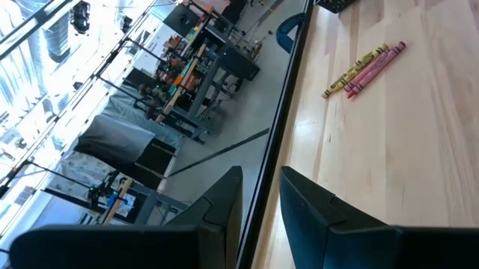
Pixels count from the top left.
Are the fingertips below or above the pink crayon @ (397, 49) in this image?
In the image, the fingertips are below the pink crayon @ (397, 49).
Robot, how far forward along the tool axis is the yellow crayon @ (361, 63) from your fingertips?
The gripper's remaining advance to be level with the yellow crayon @ (361, 63) is 10.6 in.
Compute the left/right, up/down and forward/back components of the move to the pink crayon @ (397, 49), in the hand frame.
In the tool frame, the pink crayon @ (397, 49) is offset from the fingertips by 7.5 in to the right, 2.2 in up and 9.2 in forward.
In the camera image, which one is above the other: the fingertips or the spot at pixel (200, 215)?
In the camera image, the fingertips are above the spot at pixel (200, 215).
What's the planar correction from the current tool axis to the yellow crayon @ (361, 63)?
The lateral and vertical move bringing the gripper in line with the yellow crayon @ (361, 63) is 6.5 in to the right and 1.4 in up.
